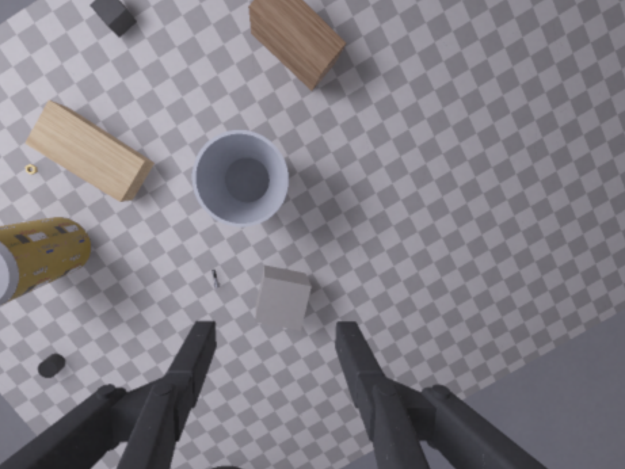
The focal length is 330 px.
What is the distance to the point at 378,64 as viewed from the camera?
0.377 m

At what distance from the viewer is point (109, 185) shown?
324mm

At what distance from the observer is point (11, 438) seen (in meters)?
1.288

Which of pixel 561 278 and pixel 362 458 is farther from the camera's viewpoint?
pixel 362 458

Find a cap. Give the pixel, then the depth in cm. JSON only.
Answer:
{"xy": [52, 365], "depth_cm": 35.8}

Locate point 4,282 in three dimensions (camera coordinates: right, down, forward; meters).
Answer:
(-0.249, 0.039, 0.241)

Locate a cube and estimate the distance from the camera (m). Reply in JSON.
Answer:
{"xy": [113, 14], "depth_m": 0.306}

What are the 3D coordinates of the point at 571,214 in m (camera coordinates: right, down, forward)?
(0.320, -0.024, 0.441)

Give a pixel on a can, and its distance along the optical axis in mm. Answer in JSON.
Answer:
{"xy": [8, 260], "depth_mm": 241}

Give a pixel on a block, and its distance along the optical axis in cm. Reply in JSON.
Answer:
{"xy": [282, 297], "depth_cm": 35.0}

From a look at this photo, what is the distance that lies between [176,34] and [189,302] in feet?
0.993

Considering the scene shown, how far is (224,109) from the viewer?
36.0 cm

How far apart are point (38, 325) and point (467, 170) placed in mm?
550

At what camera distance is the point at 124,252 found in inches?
14.46

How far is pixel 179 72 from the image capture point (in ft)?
1.137

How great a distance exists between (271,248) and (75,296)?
24.3 centimetres

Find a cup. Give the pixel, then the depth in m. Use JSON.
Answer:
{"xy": [240, 178], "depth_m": 0.370}

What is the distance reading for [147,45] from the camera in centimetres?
33.8

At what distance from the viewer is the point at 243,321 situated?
40.2 cm

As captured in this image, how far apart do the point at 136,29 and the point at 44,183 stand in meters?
0.198
